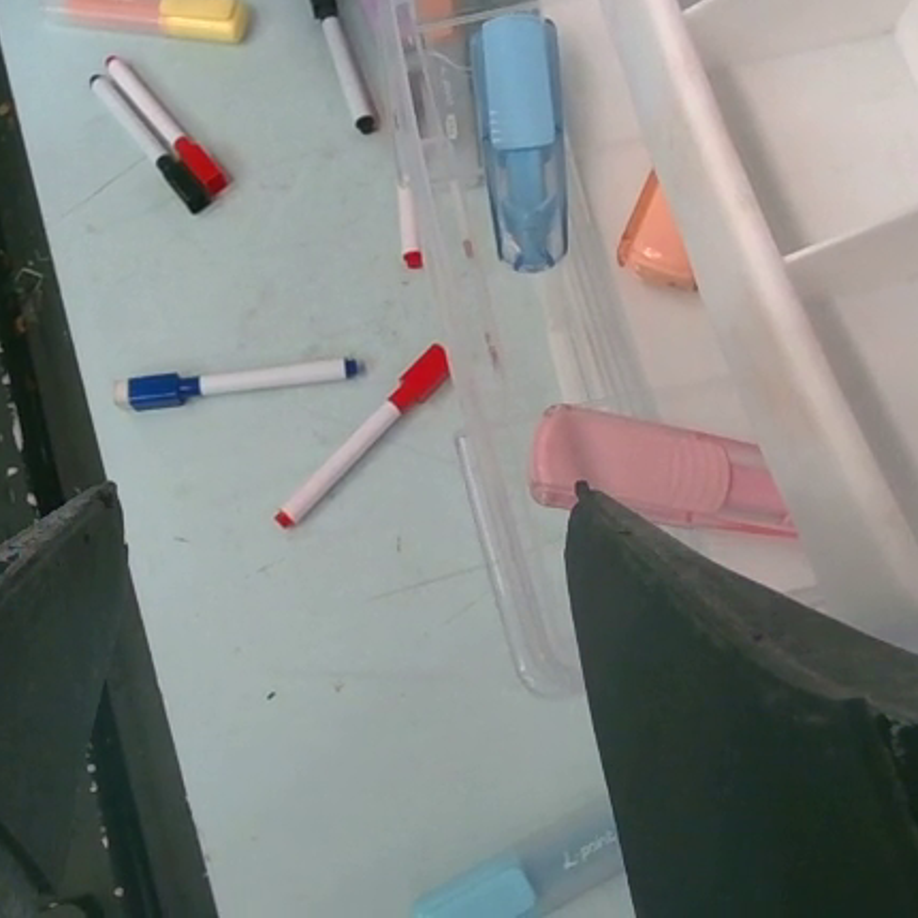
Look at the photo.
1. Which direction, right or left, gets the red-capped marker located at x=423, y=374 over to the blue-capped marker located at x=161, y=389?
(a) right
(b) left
(b) left
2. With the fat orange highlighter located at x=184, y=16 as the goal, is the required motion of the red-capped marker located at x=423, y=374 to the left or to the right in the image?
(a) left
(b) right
(a) left
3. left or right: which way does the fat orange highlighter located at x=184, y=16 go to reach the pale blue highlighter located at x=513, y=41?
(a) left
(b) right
(b) right
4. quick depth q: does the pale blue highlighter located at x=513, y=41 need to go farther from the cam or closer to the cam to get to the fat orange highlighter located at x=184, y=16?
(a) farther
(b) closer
(a) farther
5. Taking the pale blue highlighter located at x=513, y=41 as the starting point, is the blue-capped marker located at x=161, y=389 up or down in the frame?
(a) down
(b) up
(a) down
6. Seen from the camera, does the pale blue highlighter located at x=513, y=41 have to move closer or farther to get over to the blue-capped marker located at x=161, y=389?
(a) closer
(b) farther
(b) farther
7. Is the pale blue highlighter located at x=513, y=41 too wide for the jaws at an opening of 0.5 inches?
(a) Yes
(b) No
(a) Yes
